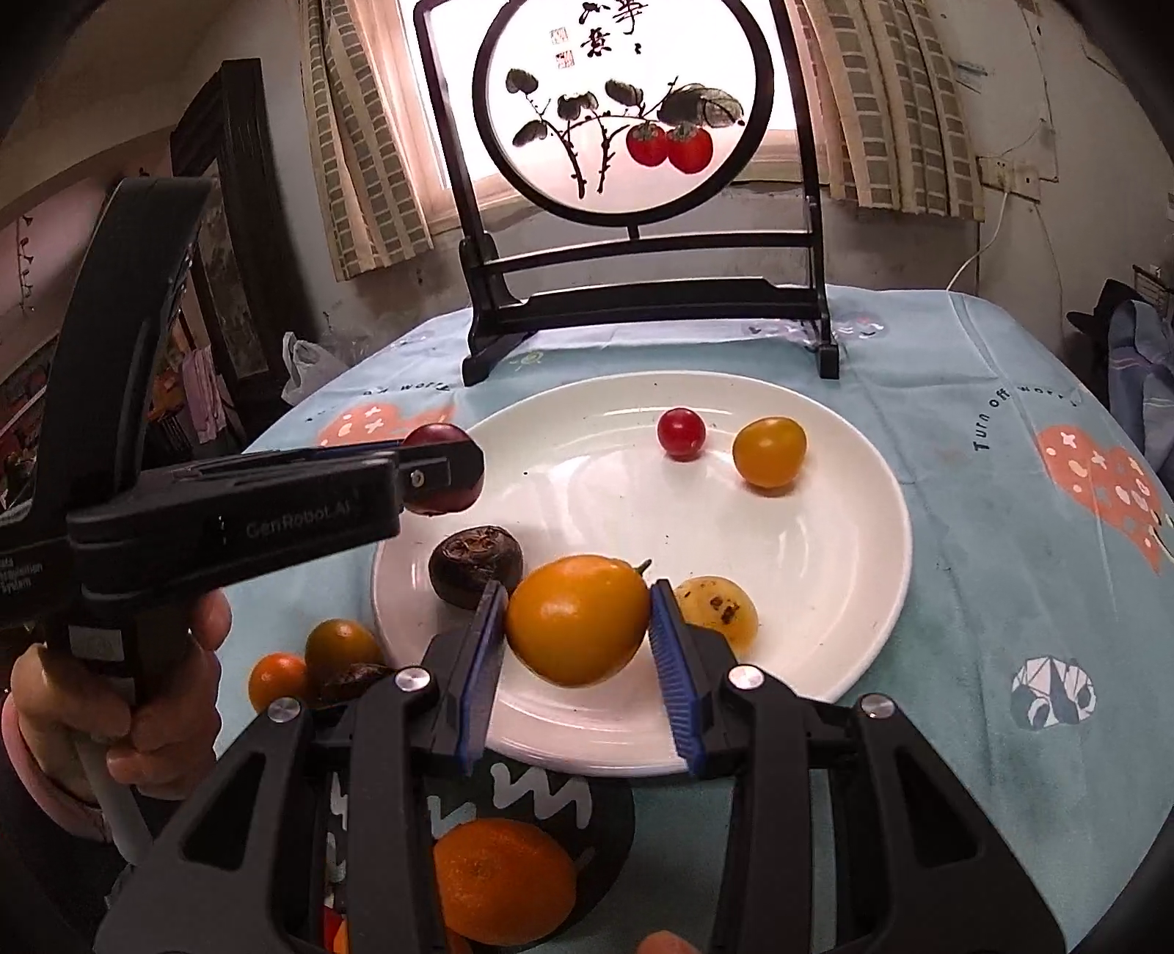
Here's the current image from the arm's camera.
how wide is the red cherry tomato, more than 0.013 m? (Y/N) Y
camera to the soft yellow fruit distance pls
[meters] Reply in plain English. Maybe 0.11 m.
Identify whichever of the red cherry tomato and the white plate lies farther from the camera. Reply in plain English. The farther one is the red cherry tomato.
